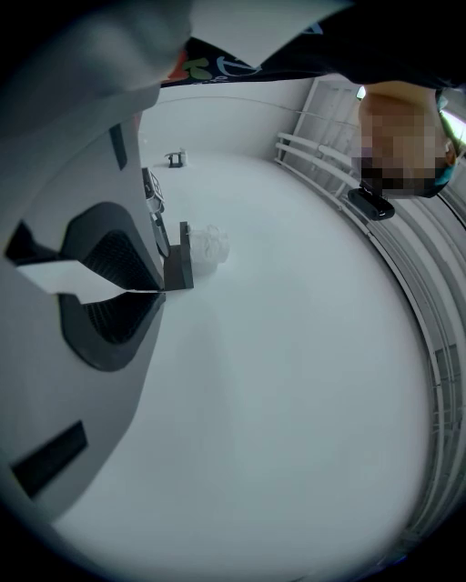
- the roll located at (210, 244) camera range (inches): 13.0
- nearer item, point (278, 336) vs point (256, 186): point (278, 336)
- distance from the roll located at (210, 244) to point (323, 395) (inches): 20.0
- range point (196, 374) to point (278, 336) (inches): 9.0
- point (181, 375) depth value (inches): 10.5
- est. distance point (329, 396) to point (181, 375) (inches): 15.8
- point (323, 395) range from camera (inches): 11.4
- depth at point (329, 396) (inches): 11.4
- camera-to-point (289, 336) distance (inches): 14.1
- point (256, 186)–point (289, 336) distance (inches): 39.6
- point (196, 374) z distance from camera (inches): 10.8
